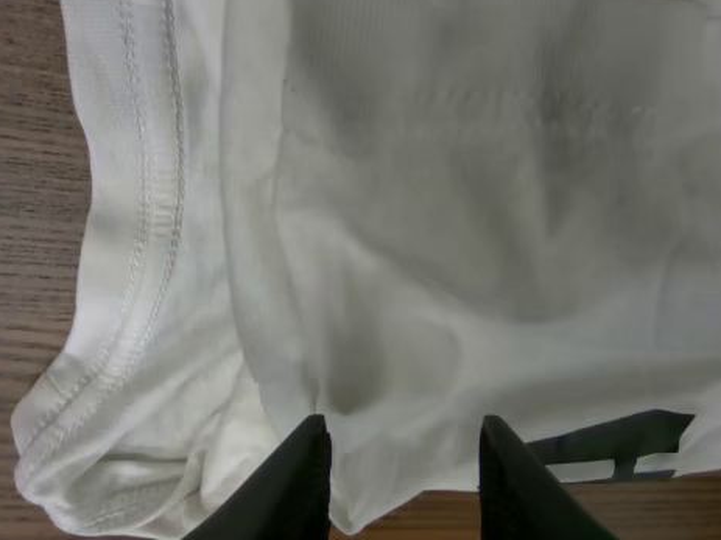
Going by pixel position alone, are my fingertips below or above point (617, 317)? Below.
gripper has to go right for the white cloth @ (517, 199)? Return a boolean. True
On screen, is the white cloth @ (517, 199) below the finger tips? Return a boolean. False.
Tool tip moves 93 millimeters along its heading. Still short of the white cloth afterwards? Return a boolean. False
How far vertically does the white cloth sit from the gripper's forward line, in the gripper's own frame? Up 26 millimeters.
